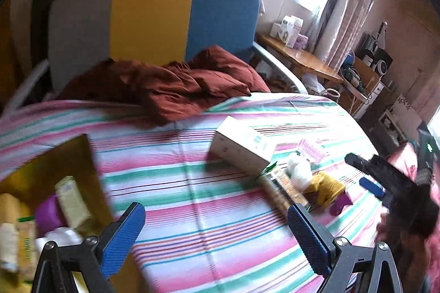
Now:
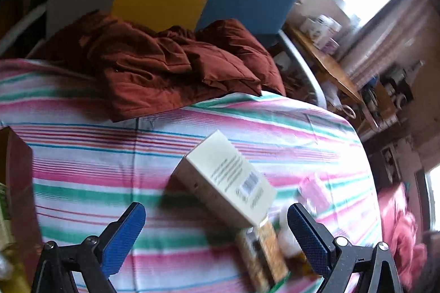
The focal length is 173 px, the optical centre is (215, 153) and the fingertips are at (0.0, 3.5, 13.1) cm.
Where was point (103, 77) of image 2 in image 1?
[148, 99]
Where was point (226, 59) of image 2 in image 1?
[220, 77]
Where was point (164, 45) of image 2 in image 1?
[179, 75]
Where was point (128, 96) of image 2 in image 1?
[168, 108]
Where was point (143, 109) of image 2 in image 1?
[179, 115]
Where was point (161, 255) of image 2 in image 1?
[213, 201]
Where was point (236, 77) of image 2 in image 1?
[231, 87]
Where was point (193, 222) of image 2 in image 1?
[229, 176]
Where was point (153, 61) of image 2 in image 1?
[177, 86]
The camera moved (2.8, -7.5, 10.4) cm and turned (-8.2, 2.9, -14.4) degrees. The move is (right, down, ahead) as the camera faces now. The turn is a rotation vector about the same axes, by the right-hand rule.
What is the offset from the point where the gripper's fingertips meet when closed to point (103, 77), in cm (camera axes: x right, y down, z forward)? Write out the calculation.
In image 1: (148, 99)
Lens distortion: too large to triangulate
Depth by eye ~ 15.5 cm
Right of the camera ~ -13.0 cm
Down from the camera ~ -8.8 cm
From the fingertips = (right, down, depth) - fingertips = (-13.0, -8.8, 15.5) - (0.0, 3.5, 13.1) = (-13.0, -12.3, 2.4) cm
Would closing now pinch that exact spot? no
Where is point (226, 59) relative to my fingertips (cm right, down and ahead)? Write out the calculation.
In image 1: (220, 77)
Lens distortion: too large to triangulate
Depth by eye ~ 26.0 cm
Right of the camera ~ 1.8 cm
Down from the camera ~ -15.8 cm
From the fingertips = (right, down, depth) - fingertips = (1.8, -15.8, 26.0) - (0.0, 3.5, 13.1) = (1.8, -19.3, 12.9) cm
Would closing now pinch that exact spot? no
